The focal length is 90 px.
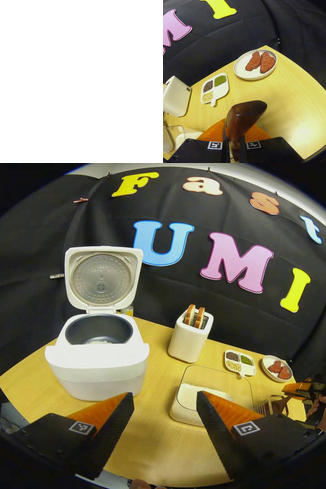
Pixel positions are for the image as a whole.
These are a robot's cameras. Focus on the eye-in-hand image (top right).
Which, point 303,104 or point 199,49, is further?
point 199,49

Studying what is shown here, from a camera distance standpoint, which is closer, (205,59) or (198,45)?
(198,45)

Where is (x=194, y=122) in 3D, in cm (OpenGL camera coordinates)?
(-21.0, -20.8, -28.2)

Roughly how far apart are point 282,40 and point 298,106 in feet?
2.22

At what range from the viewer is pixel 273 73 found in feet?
0.99

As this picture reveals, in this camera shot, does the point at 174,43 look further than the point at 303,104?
Yes

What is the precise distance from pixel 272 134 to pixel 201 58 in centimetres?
59.2

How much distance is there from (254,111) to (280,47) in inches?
32.33

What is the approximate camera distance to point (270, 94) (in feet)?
0.83

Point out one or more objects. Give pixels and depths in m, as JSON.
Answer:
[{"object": "dark wooden spoon", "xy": [244, 117], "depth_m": 0.061}]

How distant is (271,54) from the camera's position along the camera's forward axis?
1.120 feet

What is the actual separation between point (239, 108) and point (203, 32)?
0.55 meters

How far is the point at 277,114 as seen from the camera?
20.4cm

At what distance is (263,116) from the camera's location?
216mm

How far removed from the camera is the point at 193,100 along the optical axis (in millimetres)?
387

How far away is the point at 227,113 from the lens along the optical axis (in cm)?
26.5

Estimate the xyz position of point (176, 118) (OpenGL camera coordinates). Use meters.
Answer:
(-0.396, -0.257, -0.341)

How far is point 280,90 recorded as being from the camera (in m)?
0.25
